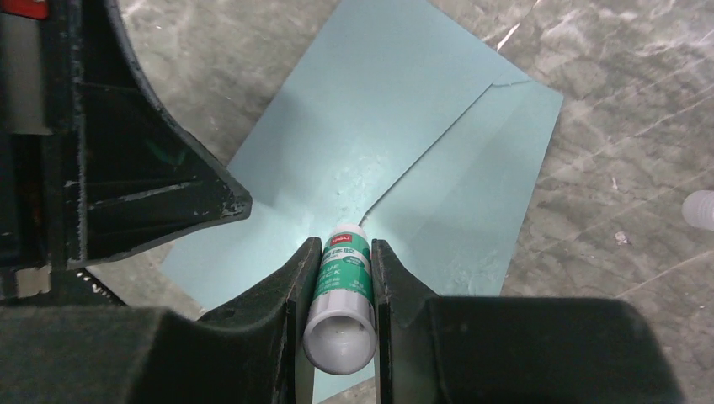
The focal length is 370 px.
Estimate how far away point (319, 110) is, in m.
0.209
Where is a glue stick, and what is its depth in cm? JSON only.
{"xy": [340, 337], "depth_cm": 9.8}
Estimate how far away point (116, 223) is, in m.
0.137
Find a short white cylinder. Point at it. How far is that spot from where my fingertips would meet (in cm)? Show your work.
Where the fingertips would meet: at (349, 246), depth ≈ 14.9 cm
Short white cylinder: at (697, 206), depth ≈ 19.0 cm
Ahead = object depth - fingertip depth = 19.0 - 14.9 = 4.1 cm
Right of the fingertips ≈ 18.2 cm
Down from the fingertips ≈ -1.5 cm
Total distance = √(ahead² + right² + down²) = √(4.1² + 18.2² + (-1.5)²) = 18.7 cm
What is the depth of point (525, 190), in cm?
19.9
